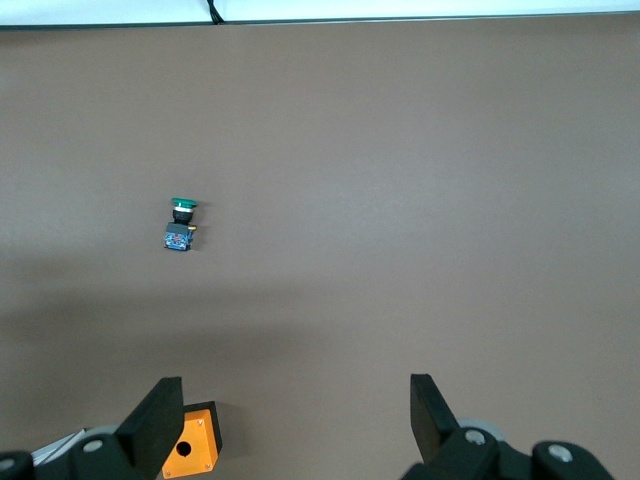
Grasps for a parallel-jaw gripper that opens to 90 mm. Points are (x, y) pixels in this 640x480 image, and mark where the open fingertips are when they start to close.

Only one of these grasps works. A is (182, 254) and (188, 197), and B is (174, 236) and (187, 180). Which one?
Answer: A

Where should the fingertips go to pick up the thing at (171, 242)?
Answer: [[166, 221], [203, 229]]

